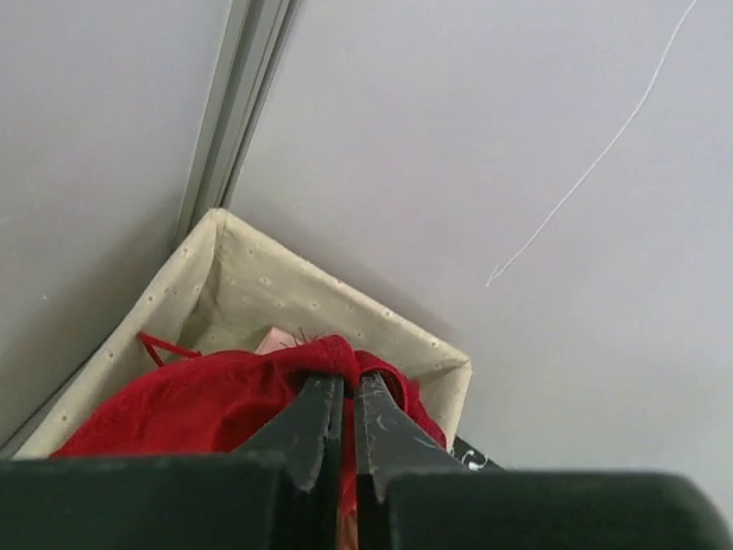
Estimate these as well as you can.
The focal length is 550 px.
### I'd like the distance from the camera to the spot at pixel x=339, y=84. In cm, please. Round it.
It's roughly 37 cm from the lens.

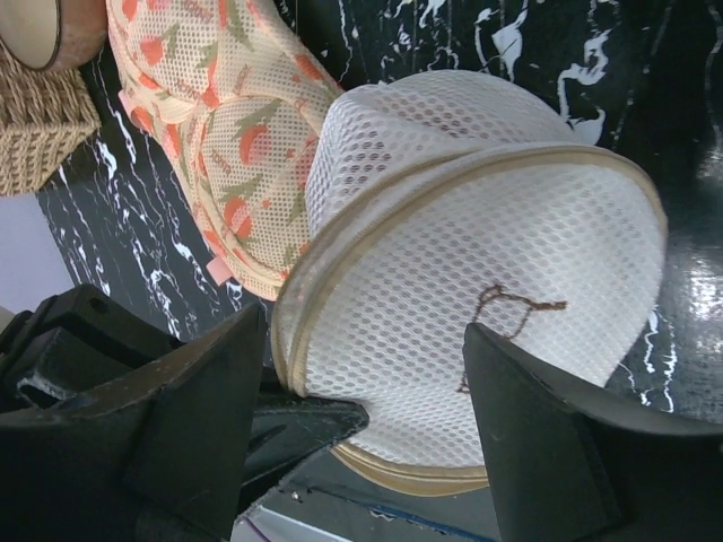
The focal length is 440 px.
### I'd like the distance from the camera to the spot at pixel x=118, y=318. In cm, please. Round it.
It's roughly 16 cm from the lens.

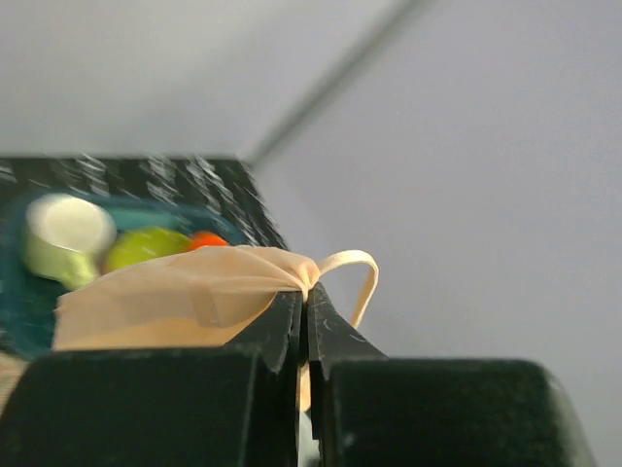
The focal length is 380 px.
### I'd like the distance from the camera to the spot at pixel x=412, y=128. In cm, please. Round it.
It's roughly 76 cm from the lens.

